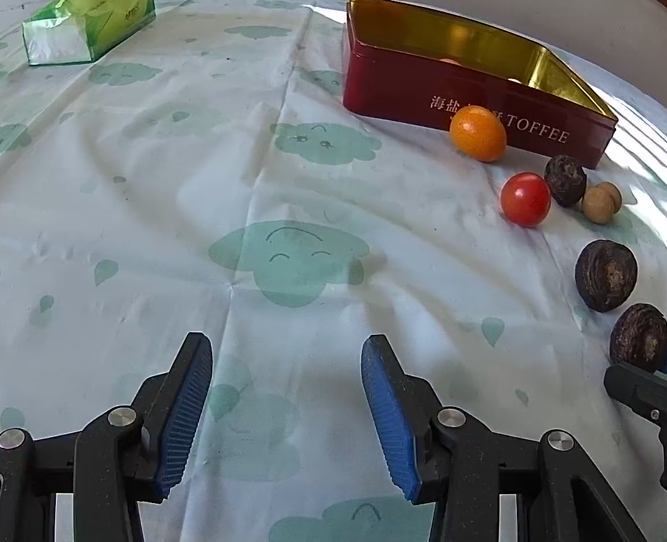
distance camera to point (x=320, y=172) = 207 mm.
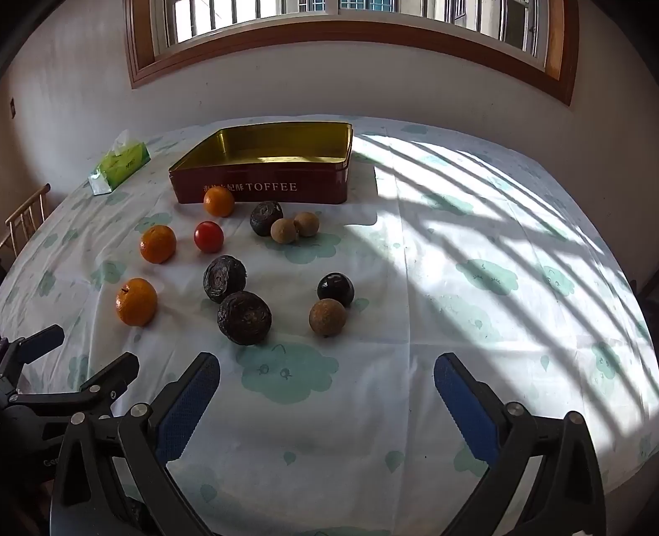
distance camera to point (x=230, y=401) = 140 mm.
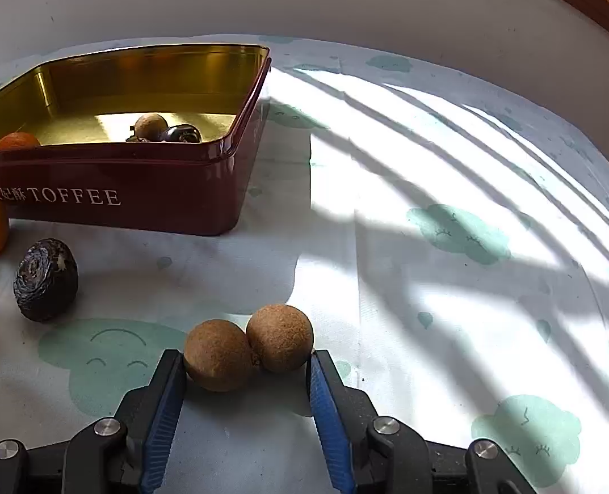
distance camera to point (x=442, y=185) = 226 mm.
